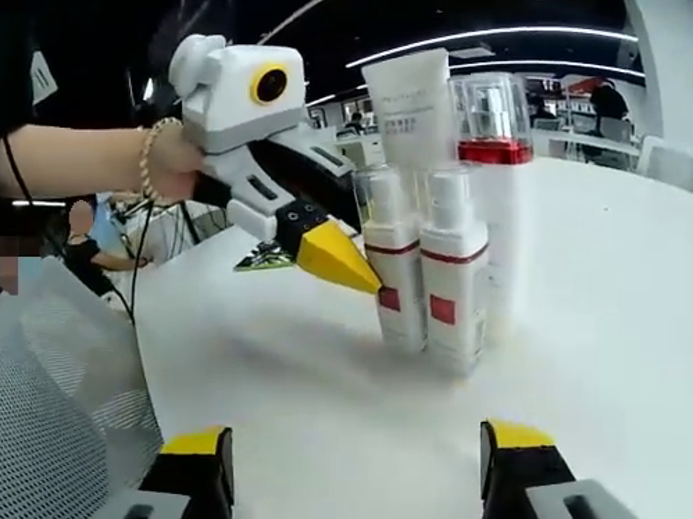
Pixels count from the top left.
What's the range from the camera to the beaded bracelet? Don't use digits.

eighteen centimetres

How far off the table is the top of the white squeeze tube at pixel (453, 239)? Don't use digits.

twelve centimetres

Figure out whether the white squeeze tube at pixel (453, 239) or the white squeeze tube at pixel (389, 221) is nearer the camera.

the white squeeze tube at pixel (453, 239)

